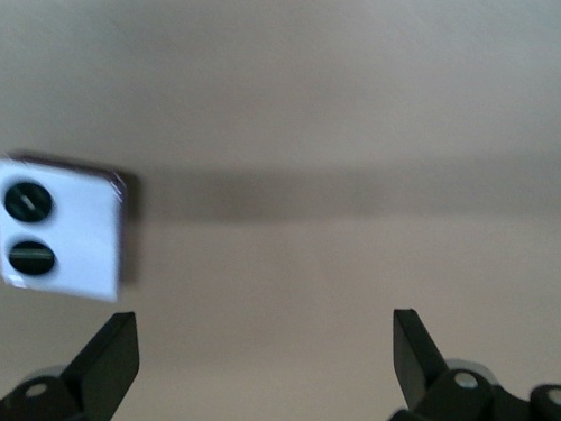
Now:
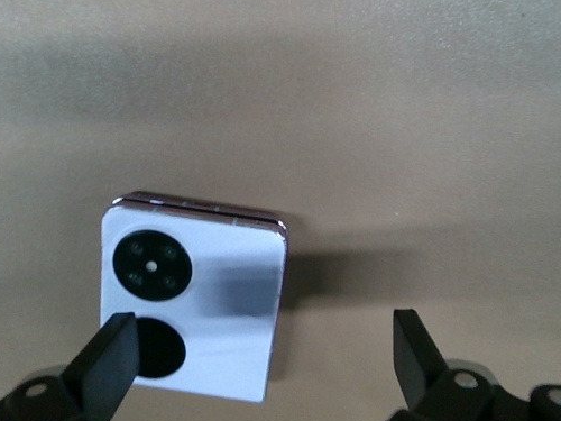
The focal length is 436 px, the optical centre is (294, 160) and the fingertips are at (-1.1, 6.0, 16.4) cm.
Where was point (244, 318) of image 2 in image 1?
[92, 239]
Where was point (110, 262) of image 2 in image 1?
[2, 200]
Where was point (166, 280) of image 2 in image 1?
[38, 213]
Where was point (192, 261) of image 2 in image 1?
[55, 200]
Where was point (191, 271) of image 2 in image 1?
[54, 207]
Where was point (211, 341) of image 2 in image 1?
[73, 253]
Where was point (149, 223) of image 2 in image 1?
[26, 175]
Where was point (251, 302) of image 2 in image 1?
[96, 229]
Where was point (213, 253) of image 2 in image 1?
[68, 195]
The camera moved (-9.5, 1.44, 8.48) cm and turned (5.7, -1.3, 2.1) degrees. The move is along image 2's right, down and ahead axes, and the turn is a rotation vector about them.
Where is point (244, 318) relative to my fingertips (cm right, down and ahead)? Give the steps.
Match in image 1: (92, 239)
Lens distortion: small
Corrected for the turn = (92, 239) rotated by (-5.7, 1.3, -2.1) degrees = (103, 291)
Parallax in x = 103 − 244 = -141 px
Pixels from centre = 103 − 294 = -191 px
Depth = (focal length × move right − pixels from centre × move ahead) ÷ parallax = (436 × (-9.5) − (-191) × 8.48) ÷ (-141) = (-4142 − (-1619.68)) ÷ (-141) = -2522.32 ÷ (-141) = 17.9 cm
Right of the camera = (x − centre x) × depth ÷ focal length = (244 − 294) × 17.9 ÷ 436 = -2.1 cm
Down from the camera = (y − centre y) × depth ÷ focal length = (318 − 160) × 17.9 ÷ 436 = 6.5 cm
From the fingertips = (right, down, depth) − fingertips = (-2.1, 6.5, 17.9) − (-1.1, 6.0, 16.4) = (-1.0, 0.5, 1.5) cm
If I closed now, would that point be between the fingertips? maybe
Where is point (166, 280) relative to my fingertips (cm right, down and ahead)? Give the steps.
Match in image 1: (38, 213)
Lens distortion: small
Corrected for the turn = (38, 213) rotated by (-5.7, 1.3, -2.1) degrees = (50, 266)
Parallax in x = 50 − 166 = -116 px
Pixels from centre = 50 − 294 = -244 px
Depth = (focal length × move right − pixels from centre × move ahead) ÷ parallax = (436 × (-9.5) − (-244) × 8.48) ÷ (-116) = (-4142 − (-2069.12)) ÷ (-116) = -2072.88 ÷ (-116) = 17.9 cm
Right of the camera = (x − centre x) × depth ÷ focal length = (166 − 294) × 17.9 ÷ 436 = -5.3 cm
Down from the camera = (y − centre y) × depth ÷ focal length = (280 − 160) × 17.9 ÷ 436 = 4.9 cm
From the fingertips = (right, down, depth) − fingertips = (-5.3, 4.9, 17.9) − (-1.1, 6.0, 16.4) = (-4.2, -1.1, 1.5) cm
If I closed now, would that point be between the fingertips? no
